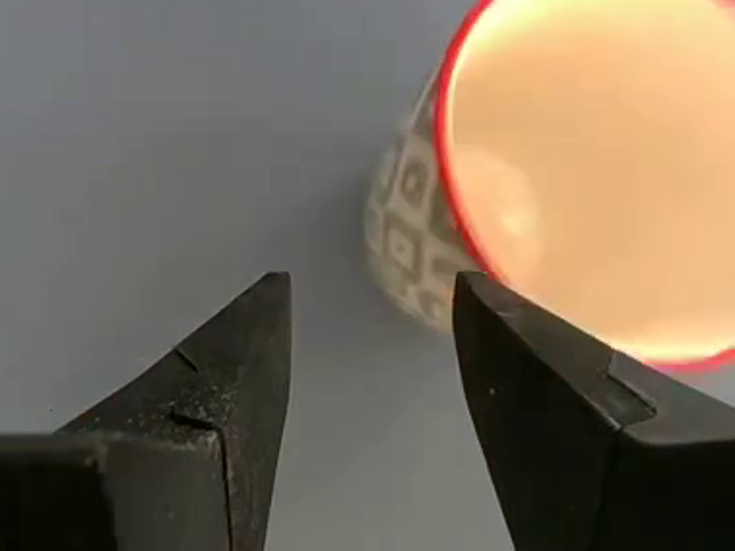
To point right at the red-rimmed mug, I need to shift 58 mm right and 32 mm up.
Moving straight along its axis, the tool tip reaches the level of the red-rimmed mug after 43 mm.
